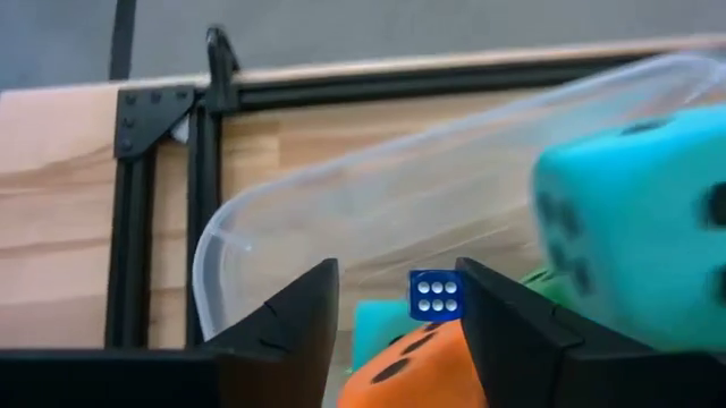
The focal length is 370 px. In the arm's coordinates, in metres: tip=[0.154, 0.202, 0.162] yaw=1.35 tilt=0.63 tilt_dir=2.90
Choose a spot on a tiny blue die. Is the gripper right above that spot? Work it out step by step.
Tiny blue die: pixel (437, 296)
Where the gripper would land: (376, 296)
Error right in the picture ≈ 0.009 m
Error up in the picture ≈ -0.007 m
Picture right, in the arm's axes = (cos(yaw), sin(yaw)) = (cos(1.35), sin(1.35)) = (0.219, 0.976)
Picture up, in the arm's axes = (-sin(yaw), cos(yaw)) = (-0.976, 0.219)
Move = error right × picture right + error up × picture up = 0.009 × (0.219, 0.976) + (-0.007) × (-0.976, 0.219) = (0.009, 0.007) m
Target = tip + move = (0.154, 0.202) + (0.009, 0.007) = (0.163, 0.209) m
Distance to move = √(0.009² + 0.007²) = 0.011 m
Lined up (within 0.02 m)? 0.011 < 0.02, so yes
